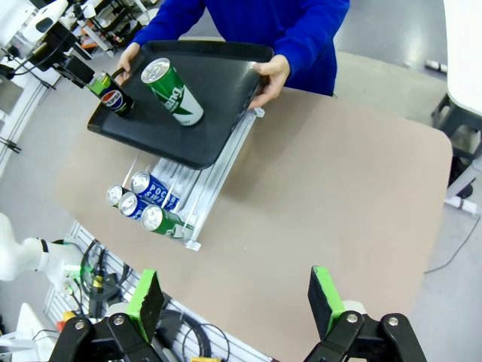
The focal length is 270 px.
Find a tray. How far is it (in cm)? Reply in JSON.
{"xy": [215, 69], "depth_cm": 54.0}
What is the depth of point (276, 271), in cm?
53.8
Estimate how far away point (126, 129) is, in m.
0.557
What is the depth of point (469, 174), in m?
0.897
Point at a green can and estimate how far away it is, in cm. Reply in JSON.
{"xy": [158, 220], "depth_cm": 50.4}
